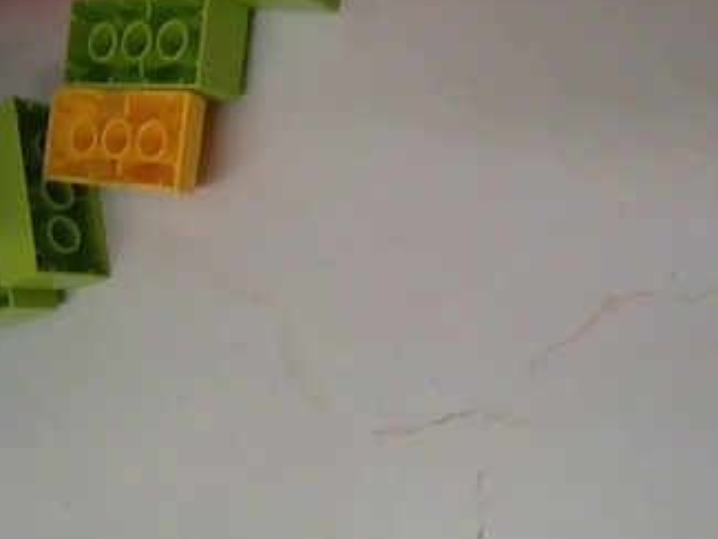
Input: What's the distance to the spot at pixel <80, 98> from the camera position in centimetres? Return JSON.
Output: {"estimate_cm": 30.8}
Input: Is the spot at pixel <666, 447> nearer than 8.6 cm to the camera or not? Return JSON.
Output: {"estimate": false}
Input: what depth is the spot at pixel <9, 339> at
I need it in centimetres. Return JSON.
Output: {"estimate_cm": 35.6}
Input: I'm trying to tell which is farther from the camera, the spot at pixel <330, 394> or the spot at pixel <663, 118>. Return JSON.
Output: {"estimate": "spot at pixel <330, 394>"}
